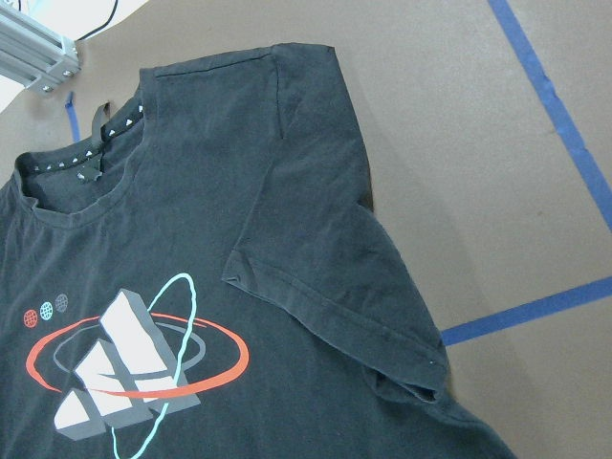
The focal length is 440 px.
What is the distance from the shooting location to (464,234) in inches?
11.20

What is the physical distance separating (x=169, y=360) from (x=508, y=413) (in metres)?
0.253

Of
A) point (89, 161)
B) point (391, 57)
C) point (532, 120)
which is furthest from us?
point (89, 161)

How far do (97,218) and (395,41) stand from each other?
1.016 feet

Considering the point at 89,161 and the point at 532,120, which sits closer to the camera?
the point at 532,120

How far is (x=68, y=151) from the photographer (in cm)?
46.0

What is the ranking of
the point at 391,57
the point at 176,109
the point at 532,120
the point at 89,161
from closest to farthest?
the point at 532,120 < the point at 391,57 < the point at 176,109 < the point at 89,161

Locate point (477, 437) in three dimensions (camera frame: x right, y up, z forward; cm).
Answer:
(9.8, -12.1, 25.5)

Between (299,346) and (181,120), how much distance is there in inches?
8.98

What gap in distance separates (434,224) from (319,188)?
83mm

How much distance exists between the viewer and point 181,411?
34.9 cm

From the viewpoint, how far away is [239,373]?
0.333m

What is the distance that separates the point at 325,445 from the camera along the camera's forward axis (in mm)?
296

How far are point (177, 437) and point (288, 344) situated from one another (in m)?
0.122

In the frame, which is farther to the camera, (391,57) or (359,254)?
(391,57)

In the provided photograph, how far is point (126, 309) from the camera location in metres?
0.391

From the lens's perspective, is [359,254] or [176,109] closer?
[359,254]

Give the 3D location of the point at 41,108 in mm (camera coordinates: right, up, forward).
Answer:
(-298, 134, 495)

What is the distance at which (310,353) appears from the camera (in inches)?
12.28

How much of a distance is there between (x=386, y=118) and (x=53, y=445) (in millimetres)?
406

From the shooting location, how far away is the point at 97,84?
1.519 feet

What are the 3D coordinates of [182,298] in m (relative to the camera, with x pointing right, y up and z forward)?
(-0.104, -0.059, 0.367)

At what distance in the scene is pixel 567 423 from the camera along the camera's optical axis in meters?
0.243
